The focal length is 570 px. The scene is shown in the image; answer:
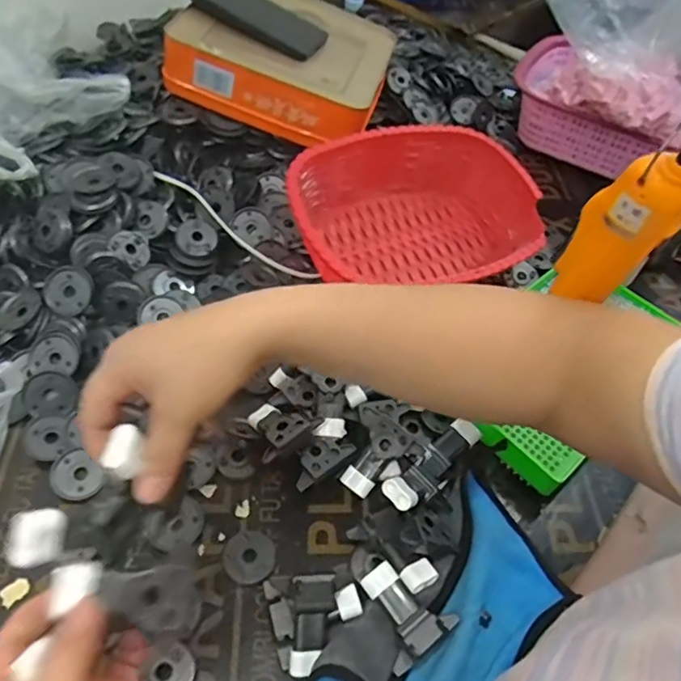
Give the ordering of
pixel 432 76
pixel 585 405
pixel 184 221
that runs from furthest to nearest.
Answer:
pixel 432 76
pixel 184 221
pixel 585 405

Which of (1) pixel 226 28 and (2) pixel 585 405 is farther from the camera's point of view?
(1) pixel 226 28

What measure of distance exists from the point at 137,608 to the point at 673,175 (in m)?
0.35

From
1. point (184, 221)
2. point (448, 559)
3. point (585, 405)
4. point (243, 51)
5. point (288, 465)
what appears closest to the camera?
point (585, 405)

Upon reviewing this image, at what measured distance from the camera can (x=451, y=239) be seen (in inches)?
25.85

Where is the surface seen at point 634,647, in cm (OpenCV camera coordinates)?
(12.1, 12.6, 23.6)

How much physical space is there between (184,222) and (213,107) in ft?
0.54

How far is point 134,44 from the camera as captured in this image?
72.6 cm

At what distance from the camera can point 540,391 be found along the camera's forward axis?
12.67 inches

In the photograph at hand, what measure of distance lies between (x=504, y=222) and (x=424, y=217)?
0.314 ft

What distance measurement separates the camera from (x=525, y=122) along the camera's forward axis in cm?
80.6

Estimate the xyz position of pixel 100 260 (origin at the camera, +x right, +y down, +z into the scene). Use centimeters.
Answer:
(-22.1, -7.3, 52.9)

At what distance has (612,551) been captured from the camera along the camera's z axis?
49.1cm

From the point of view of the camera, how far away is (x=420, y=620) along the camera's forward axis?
1.297ft

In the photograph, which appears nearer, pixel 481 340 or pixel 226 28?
pixel 481 340

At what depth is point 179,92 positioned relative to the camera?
0.66 meters

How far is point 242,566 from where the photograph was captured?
42.8 centimetres

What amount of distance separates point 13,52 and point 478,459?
0.58 meters

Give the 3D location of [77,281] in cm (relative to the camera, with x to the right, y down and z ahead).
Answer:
(-23.7, -5.3, 51.8)

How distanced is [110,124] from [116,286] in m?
0.20

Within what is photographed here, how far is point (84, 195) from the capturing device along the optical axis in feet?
1.79

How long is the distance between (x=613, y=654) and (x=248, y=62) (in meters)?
0.63
